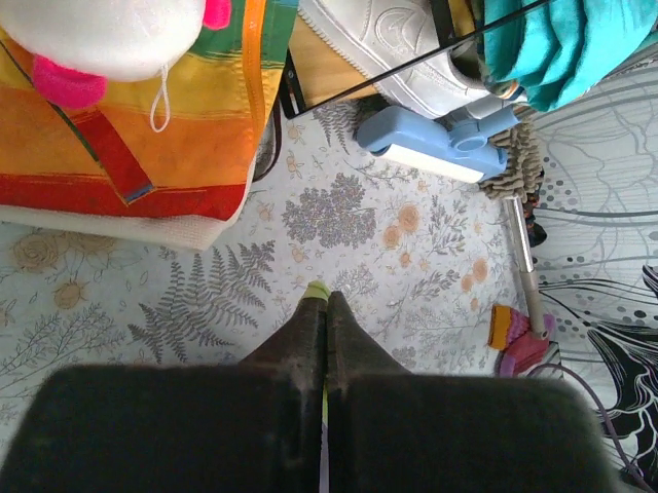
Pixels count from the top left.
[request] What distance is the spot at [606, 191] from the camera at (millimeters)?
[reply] around 668 millimeters
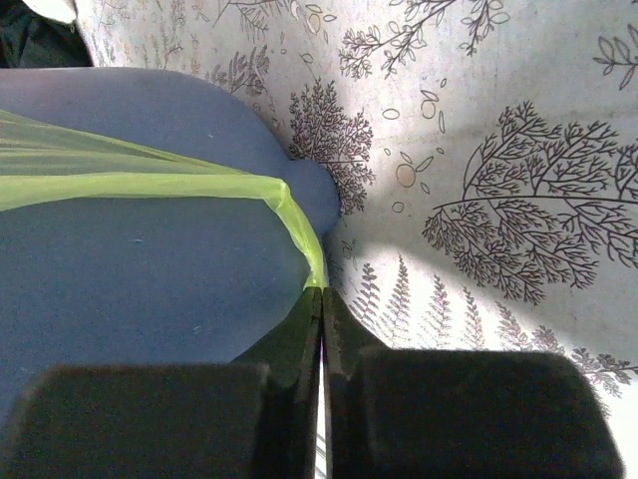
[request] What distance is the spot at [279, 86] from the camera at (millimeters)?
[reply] around 188 millimeters
